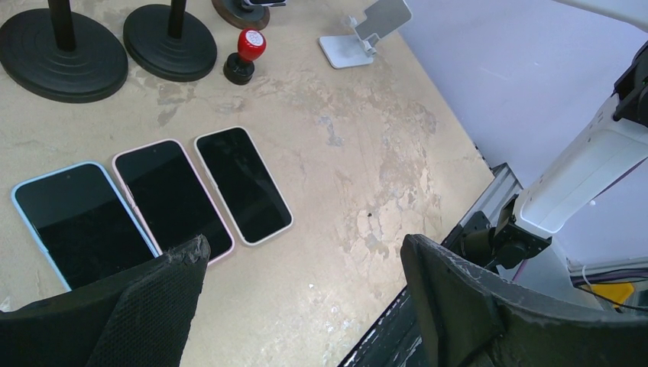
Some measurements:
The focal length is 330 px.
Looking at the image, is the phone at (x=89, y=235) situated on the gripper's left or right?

Left

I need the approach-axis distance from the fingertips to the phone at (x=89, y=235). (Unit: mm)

92mm

